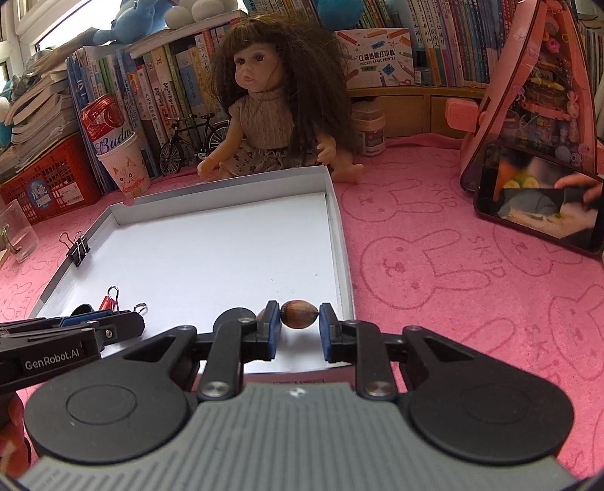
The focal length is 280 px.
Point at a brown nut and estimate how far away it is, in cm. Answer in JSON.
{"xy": [299, 318], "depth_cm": 13.4}
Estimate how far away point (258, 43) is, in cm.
26.7
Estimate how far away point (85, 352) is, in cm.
10.7
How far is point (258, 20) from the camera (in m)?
0.25
